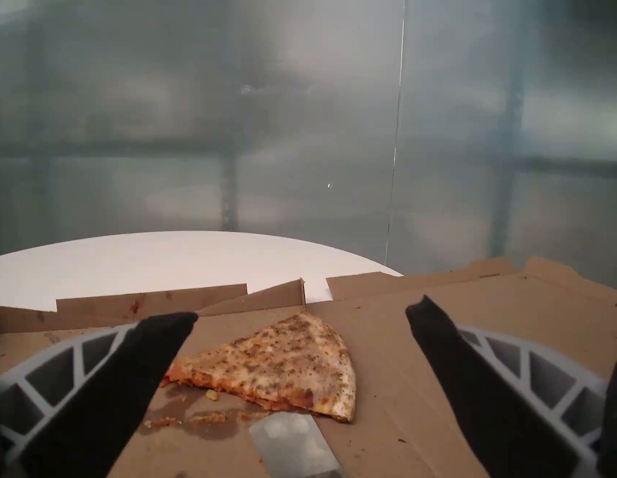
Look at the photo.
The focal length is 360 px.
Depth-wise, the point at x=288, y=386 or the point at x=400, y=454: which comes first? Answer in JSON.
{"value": "point at x=400, y=454"}
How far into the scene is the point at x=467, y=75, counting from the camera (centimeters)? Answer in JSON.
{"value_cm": 82.0}
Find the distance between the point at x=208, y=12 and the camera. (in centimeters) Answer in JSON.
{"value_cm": 81.1}
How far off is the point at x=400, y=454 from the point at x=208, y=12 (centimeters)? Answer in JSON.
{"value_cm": 96.9}
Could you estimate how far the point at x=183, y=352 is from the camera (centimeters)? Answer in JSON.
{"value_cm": 39.3}
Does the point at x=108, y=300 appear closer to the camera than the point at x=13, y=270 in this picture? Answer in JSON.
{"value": true}
